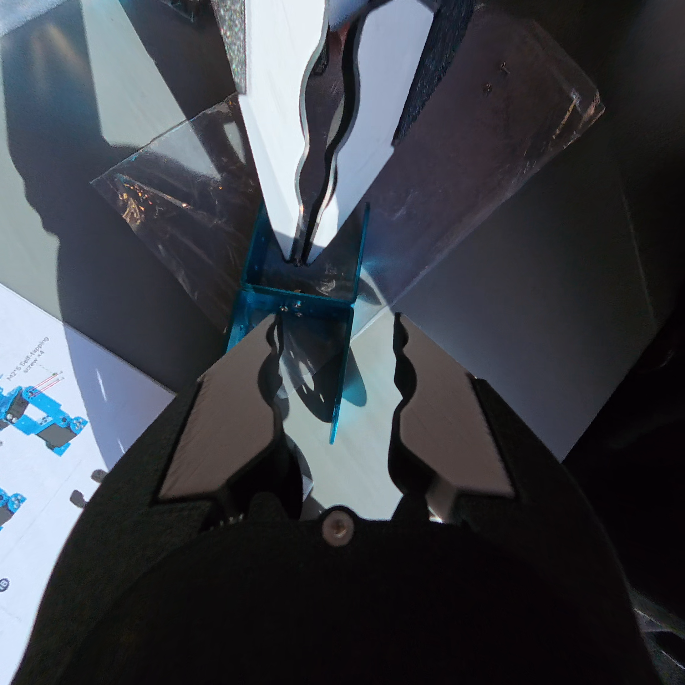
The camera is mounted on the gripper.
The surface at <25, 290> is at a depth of 6.1 inches.
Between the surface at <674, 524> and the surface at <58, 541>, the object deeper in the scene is the surface at <674, 524>.
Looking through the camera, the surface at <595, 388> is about 6.4 inches away.
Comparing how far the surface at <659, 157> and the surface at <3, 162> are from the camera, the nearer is the surface at <3, 162>.
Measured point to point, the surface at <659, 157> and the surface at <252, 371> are 12.1 inches apart.
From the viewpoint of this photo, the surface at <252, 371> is 3.7 inches away.
